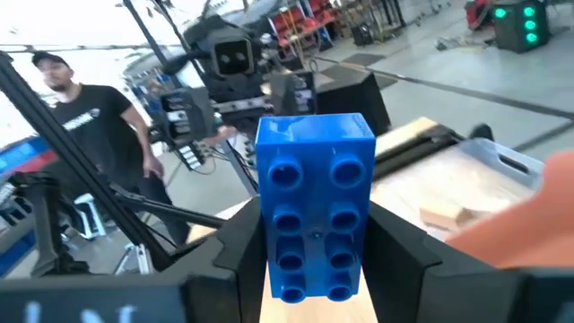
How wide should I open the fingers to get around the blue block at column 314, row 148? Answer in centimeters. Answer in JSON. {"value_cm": 3.1}
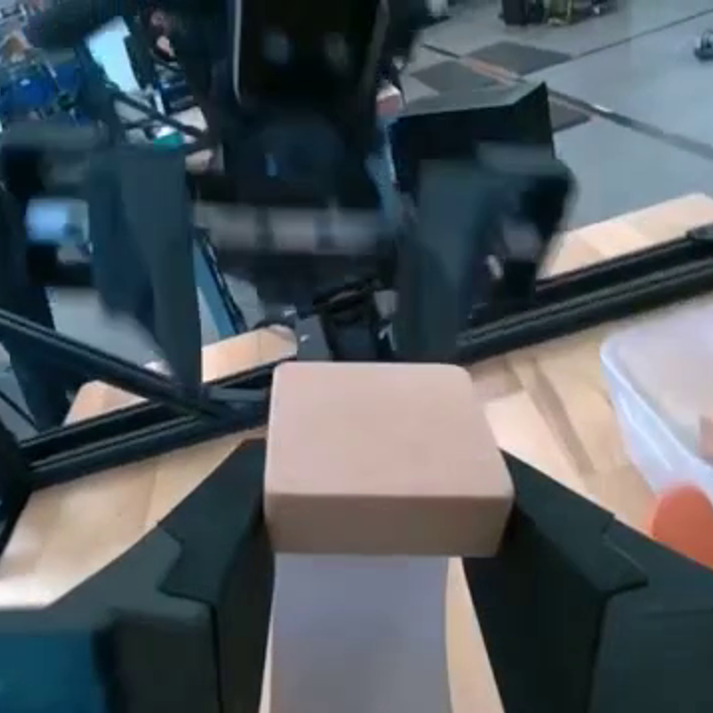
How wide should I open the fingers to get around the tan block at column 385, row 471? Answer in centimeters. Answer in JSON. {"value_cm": 3.1}
